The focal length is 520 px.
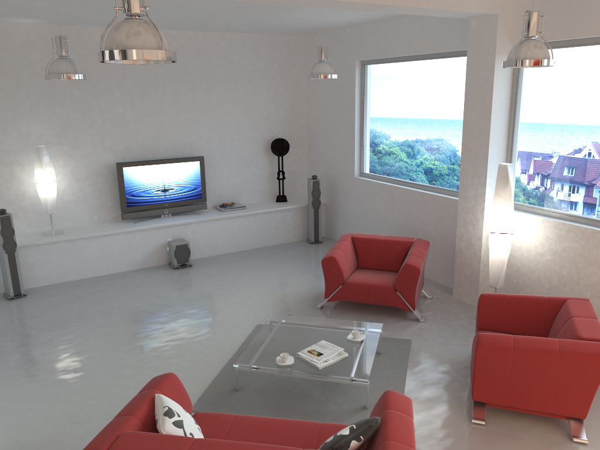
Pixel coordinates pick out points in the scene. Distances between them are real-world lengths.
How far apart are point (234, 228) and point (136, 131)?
7.06 ft

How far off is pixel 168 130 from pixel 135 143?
0.57 m

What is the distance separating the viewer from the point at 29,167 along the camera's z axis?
737 centimetres

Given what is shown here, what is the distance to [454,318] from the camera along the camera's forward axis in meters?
5.96

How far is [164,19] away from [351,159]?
3476 millimetres

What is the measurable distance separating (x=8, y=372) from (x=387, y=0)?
4968mm

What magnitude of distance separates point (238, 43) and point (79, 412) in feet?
20.5

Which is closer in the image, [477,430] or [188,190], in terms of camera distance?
[477,430]

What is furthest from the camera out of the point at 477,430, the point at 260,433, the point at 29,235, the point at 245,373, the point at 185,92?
the point at 185,92

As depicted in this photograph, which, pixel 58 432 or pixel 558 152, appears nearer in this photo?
pixel 58 432

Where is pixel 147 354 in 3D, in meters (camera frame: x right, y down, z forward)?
(-1.54, 1.31, 5.25)

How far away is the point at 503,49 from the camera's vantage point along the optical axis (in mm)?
5577

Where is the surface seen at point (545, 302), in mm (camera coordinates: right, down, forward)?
(2207, 692, 4665)

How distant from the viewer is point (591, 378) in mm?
3775

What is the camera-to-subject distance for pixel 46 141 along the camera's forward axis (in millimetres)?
7408

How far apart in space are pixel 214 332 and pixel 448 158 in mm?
3688

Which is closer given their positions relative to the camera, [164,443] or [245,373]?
[164,443]

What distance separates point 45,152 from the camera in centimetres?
713

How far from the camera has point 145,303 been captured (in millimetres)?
6554

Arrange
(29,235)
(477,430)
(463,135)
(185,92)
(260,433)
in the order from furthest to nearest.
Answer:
(185,92) > (29,235) > (463,135) > (477,430) > (260,433)

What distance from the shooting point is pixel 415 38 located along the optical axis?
6.81 m

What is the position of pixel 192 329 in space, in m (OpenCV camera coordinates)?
(-1.20, 1.17, 5.79)

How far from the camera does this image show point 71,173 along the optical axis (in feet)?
25.1
